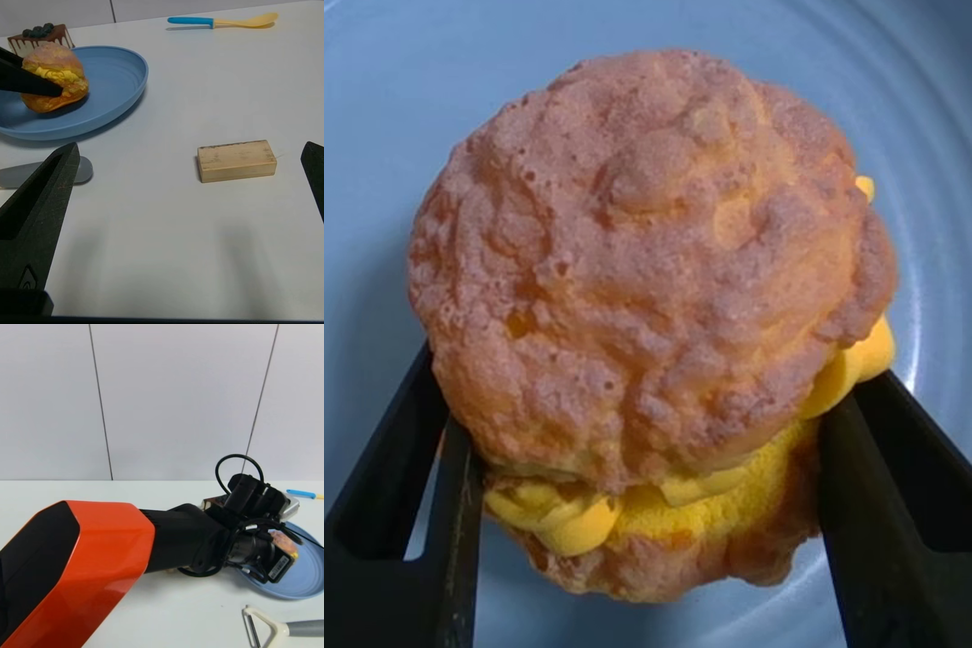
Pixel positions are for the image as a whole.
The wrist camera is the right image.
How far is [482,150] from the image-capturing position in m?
0.103

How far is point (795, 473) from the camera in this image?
0.116 meters

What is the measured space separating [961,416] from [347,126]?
13.1 centimetres

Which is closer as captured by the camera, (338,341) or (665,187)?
(665,187)

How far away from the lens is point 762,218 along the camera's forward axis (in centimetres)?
9.7

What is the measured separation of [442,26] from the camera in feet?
0.521

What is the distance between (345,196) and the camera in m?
0.148

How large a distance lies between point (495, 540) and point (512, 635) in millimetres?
17

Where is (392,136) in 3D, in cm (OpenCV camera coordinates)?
(-5.1, -3.7, 15.2)

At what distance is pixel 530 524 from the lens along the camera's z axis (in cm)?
11.2

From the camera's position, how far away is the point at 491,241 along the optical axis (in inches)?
3.89

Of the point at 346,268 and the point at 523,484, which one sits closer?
the point at 523,484

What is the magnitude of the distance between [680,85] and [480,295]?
3.7 cm

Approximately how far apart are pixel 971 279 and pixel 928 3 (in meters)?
0.056

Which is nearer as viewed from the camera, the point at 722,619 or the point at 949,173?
the point at 722,619

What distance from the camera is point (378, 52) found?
0.155 meters

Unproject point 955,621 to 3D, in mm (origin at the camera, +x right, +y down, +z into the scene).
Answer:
(30, 29, 78)
